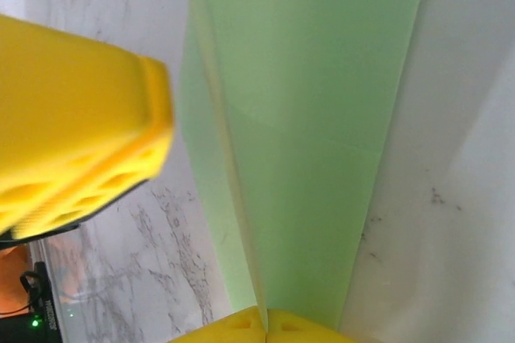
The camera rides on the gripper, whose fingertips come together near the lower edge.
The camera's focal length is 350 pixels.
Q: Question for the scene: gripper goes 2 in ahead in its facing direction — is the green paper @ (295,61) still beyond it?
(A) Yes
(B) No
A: (B) No
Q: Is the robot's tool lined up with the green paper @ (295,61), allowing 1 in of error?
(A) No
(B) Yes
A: (A) No
